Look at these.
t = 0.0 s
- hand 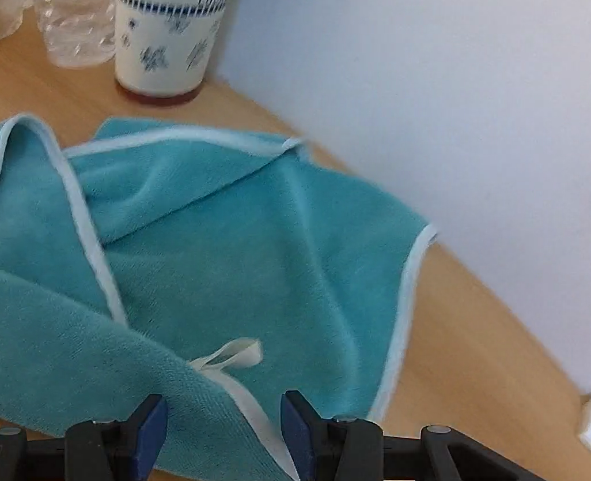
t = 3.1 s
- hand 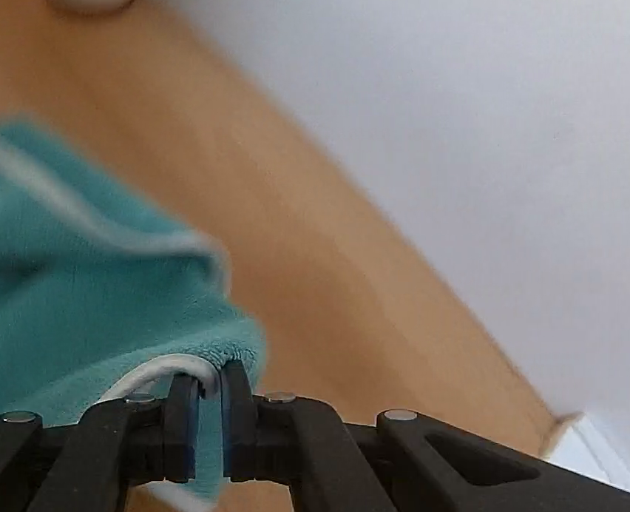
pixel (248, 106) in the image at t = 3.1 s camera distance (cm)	32
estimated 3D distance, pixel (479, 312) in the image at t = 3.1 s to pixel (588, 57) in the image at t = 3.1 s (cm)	15
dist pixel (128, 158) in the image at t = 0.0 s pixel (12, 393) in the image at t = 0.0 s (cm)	14
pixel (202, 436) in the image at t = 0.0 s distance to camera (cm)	15
